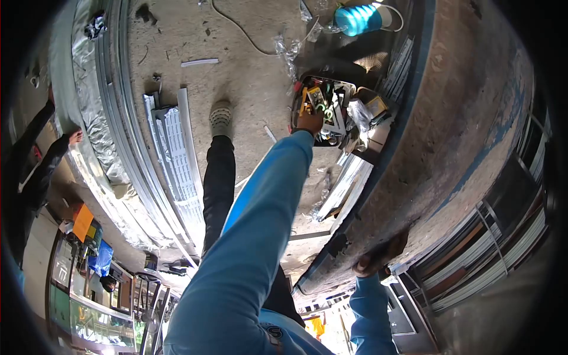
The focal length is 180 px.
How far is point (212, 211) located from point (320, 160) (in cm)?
76.7

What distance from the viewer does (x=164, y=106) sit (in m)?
0.677

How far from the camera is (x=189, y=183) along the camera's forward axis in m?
1.038

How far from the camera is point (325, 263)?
1.287 ft

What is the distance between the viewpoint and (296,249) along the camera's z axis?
2121 mm

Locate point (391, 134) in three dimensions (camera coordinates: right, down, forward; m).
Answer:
(0.127, -0.054, 0.174)

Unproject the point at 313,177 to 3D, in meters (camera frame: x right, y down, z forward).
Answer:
(0.237, -0.036, 1.270)

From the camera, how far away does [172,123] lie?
0.746m

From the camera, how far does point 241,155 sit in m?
1.014

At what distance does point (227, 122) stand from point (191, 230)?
104.3cm

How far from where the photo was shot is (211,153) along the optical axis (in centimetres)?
76.9

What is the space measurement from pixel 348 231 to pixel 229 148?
2.166ft

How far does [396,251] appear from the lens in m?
0.328

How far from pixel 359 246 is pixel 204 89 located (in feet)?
2.746

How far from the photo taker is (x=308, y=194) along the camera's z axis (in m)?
1.409

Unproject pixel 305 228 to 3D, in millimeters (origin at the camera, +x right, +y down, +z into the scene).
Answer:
(248, 455, 1764)

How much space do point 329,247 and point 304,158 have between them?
0.200 m

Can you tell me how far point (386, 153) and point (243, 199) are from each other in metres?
0.243
